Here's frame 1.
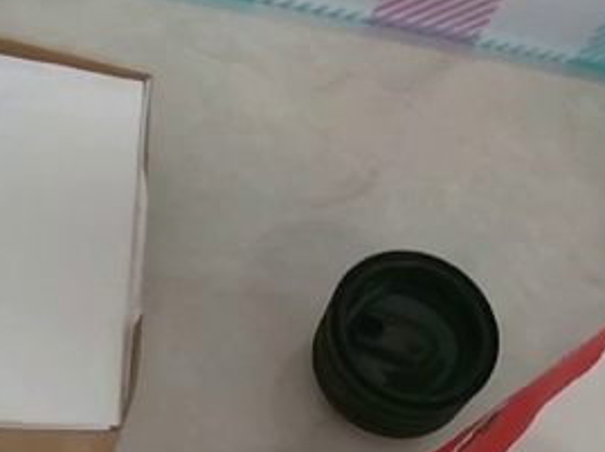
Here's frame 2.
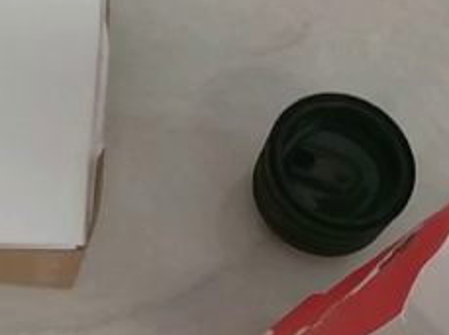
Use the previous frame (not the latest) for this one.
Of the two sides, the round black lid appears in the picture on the right.
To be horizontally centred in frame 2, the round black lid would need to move left.
